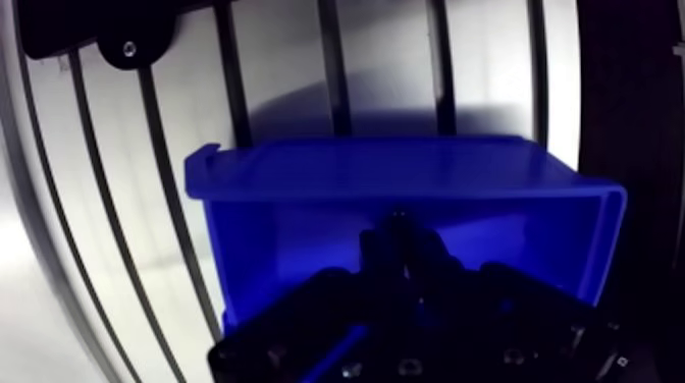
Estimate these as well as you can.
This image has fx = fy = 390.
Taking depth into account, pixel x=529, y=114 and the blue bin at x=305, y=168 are 11.6 cm apart.
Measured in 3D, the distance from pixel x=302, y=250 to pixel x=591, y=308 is 14.7 cm.
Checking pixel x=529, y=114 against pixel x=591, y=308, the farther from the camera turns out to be pixel x=529, y=114.
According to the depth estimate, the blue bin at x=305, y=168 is 14.4 cm from the camera.
